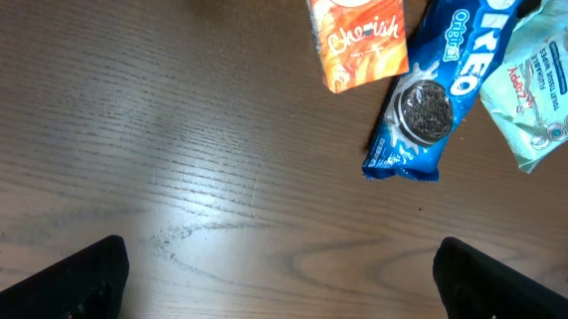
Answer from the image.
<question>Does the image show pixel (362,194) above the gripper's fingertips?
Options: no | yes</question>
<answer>yes</answer>
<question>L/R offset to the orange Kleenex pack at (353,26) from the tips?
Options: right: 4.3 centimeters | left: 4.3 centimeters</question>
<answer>right: 4.3 centimeters</answer>
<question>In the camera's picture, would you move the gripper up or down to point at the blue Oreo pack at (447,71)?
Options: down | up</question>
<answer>up</answer>
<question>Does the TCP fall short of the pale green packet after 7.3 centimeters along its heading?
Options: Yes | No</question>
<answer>Yes</answer>
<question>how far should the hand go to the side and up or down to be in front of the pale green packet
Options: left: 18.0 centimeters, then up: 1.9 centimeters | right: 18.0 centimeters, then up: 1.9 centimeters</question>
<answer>right: 18.0 centimeters, then up: 1.9 centimeters</answer>
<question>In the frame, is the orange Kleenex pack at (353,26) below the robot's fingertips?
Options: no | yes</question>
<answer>no</answer>
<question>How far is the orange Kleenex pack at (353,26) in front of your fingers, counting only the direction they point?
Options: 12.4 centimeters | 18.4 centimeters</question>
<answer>12.4 centimeters</answer>
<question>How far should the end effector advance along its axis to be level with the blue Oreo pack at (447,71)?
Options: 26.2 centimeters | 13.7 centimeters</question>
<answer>13.7 centimeters</answer>
